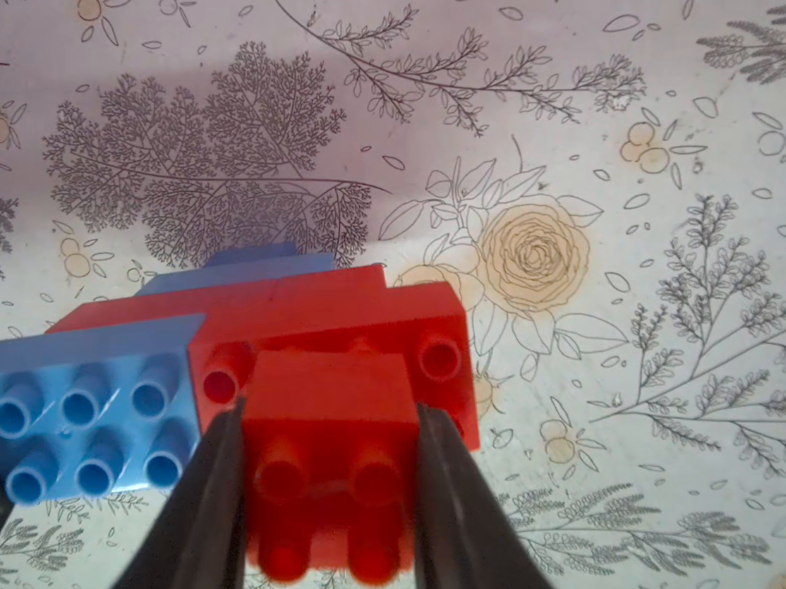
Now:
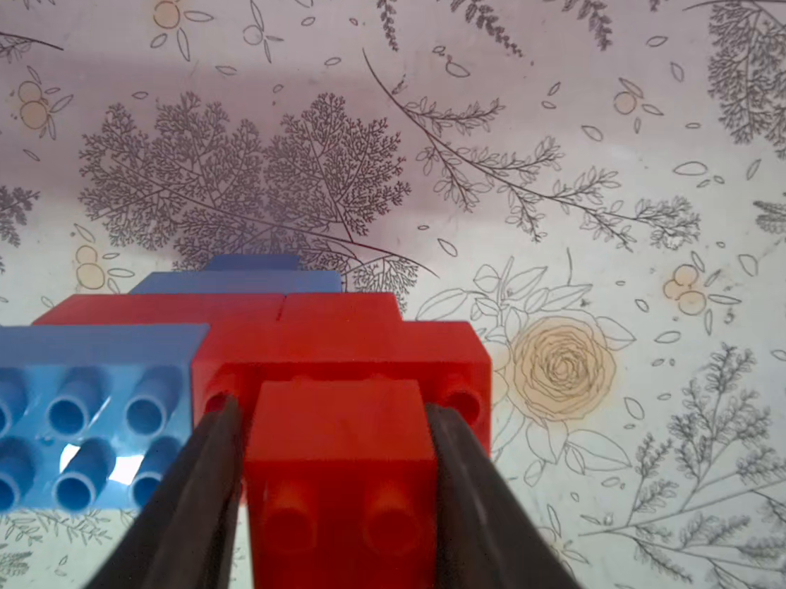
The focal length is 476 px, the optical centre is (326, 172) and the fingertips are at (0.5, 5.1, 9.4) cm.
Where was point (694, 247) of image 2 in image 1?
[644, 103]
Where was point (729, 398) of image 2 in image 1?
[717, 250]
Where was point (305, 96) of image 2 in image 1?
[228, 50]
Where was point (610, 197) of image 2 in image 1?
[544, 73]
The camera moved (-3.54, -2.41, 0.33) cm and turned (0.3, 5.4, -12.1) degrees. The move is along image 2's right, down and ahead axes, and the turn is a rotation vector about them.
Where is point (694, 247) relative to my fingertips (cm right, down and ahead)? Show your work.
In image 1: (644, 103)
Lens distortion: small
With the camera's turn undone = (644, 103) rotated by (-0.3, -5.4, 12.1) degrees = (589, 169)
Parallax in x = 589 - 694 = -105 px
Pixels from centre = 589 - 326 = 263 px
Depth = (focal length * move right - pixels from centre * move ahead) / parallax = (476 * (-3.54) - 263 * 0.33) / (-105) = (-1685.04 - 86.79) / (-105) = -1771.83 / (-105) = 16.9 cm
Right of the camera ≈ 13.1 cm
Down from the camera ≈ 2.5 cm
Offset = (right, down, depth) - fingertips = (13.1, 2.5, 16.9) - (0.5, 5.1, 9.4) = (12.6, -2.6, 7.5) cm
Would the fingertips close on that exact spot? no
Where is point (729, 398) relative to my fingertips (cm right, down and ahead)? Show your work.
In image 1: (717, 250)
Lens distortion: small
With the camera's turn undone = (717, 250) rotated by (-0.3, -5.4, 12.1) degrees = (625, 318)
Parallax in x = 625 - 729 = -104 px
Pixels from centre = 625 - 326 = 299 px
Depth = (focal length * move right - pixels from centre * move ahead) / parallax = (476 * (-3.54) - 299 * 0.33) / (-104) = (-1685.04 - 98.67) / (-104) = -1783.71 / (-104) = 17.2 cm
Right of the camera ≈ 14.6 cm
Down from the camera ≈ 7.6 cm
Offset = (right, down, depth) - fingertips = (14.6, 7.6, 17.2) - (0.5, 5.1, 9.4) = (14.1, 2.5, 7.8) cm
Would the fingertips close on that exact spot? no
